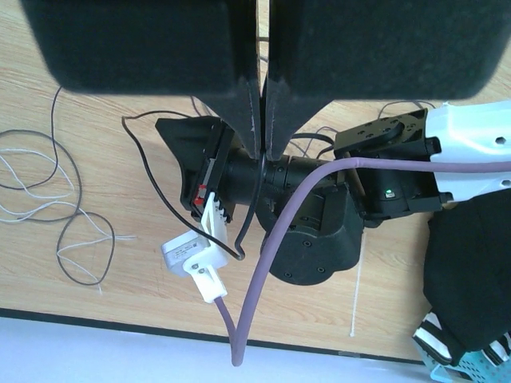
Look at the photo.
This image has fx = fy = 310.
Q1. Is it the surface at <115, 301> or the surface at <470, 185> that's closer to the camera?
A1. The surface at <470, 185> is the nearer one.

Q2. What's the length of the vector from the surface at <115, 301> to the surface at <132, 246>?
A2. Looks like 4.5 in.

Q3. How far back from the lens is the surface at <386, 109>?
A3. About 18.2 in from the camera.

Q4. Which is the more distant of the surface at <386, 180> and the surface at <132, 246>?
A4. That's the surface at <132, 246>.

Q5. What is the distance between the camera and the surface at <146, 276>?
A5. About 20.3 in from the camera.

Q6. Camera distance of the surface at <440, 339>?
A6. Roughly 23.3 in.

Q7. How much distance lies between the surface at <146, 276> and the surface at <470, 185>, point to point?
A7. 18.4 in

